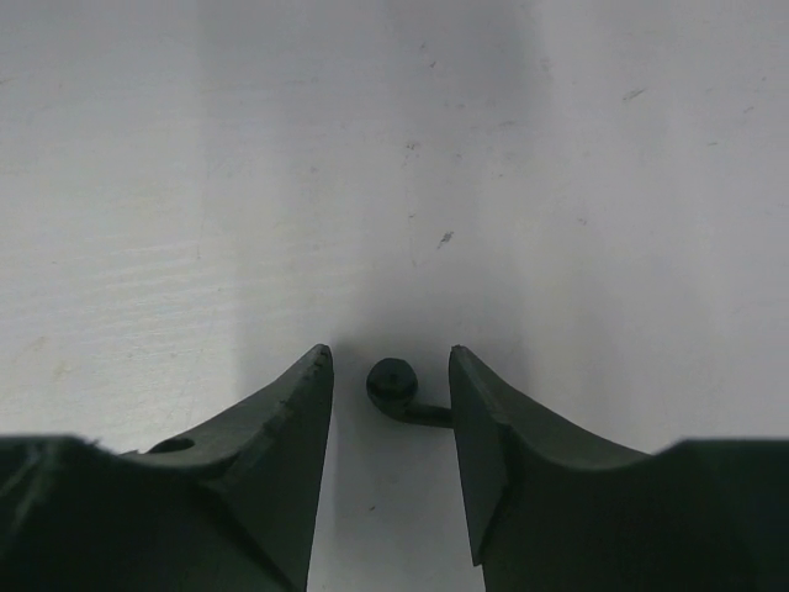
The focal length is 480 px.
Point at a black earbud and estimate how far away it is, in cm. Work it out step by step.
Location: (392, 385)
Edges: (374, 365), (429, 426)
Apparent size = √((429 - 374)² + (426 - 365)²) = 82 px
Real size ≈ 2.5 cm
Distance from the camera = focal length · real size / apparent size = 480 · 2.5 / 82 = 14.6 cm
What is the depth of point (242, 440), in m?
0.077
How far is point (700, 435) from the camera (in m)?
0.153
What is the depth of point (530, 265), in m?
0.160
